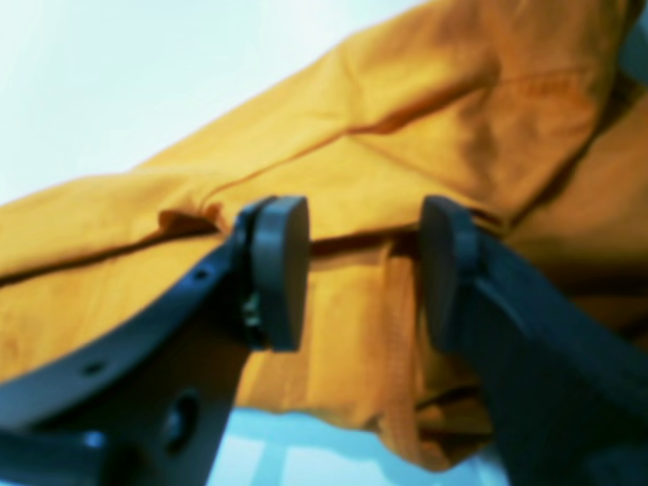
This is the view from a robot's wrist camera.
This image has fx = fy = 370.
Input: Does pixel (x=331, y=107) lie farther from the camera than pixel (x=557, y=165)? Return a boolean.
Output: true
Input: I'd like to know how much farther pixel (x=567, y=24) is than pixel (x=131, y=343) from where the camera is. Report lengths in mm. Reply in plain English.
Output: Roughly 68 mm farther from the camera.
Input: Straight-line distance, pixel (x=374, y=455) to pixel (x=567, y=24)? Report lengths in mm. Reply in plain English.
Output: About 190 mm.
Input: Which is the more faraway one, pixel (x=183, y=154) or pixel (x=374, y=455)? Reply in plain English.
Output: Pixel (x=183, y=154) is the farther one.
